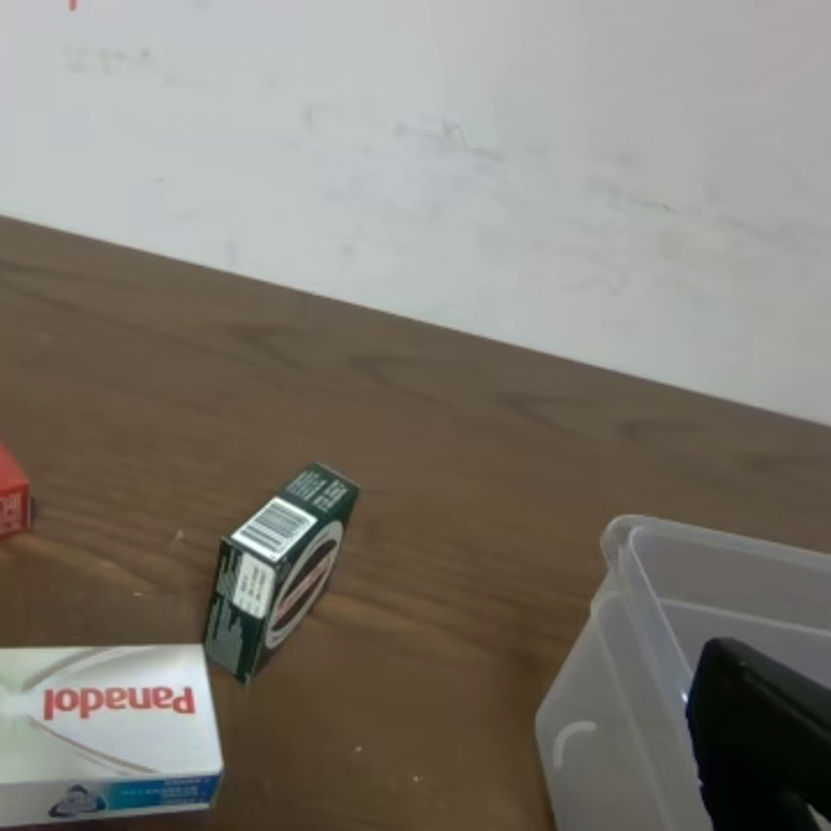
- measured fingertip distance to the white box at (98, 712): 16.5 centimetres
- gap fingertips the small dark green box at (278, 555): 16.5 centimetres
